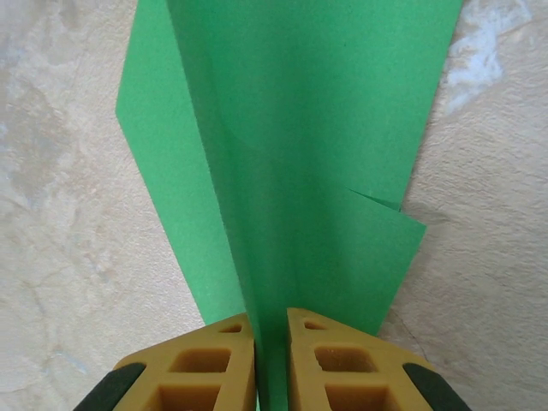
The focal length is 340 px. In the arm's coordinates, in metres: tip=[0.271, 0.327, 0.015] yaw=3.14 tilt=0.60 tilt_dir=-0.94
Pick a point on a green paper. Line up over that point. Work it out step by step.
Green paper: pixel (271, 227)
Spot straight below the gripper: (274, 325)
Gap right in the image ~ -0.001 m
Gap up in the image ~ 0.027 m
Image right, in the arm's axes = (cos(yaw), sin(yaw)) = (cos(3.14), sin(3.14)) = (-1.000, 0.002)
Image up, in the arm's axes = (-sin(yaw), cos(yaw)) = (-0.002, -1.000)
Move = gap right * image right + gap up * image up = -0.001 * (-1.000, 0.002) + 0.027 * (-0.002, -1.000) = (0.001, -0.027) m
Target = tip + move = (0.271, 0.327) + (0.001, -0.027) = (0.272, 0.300) m
Length of the move = sqrt(0.001**2 + (-0.027)**2) = 0.027 m
Lined up already (within 0.02 m)? 0.027 >= 0.02, so no
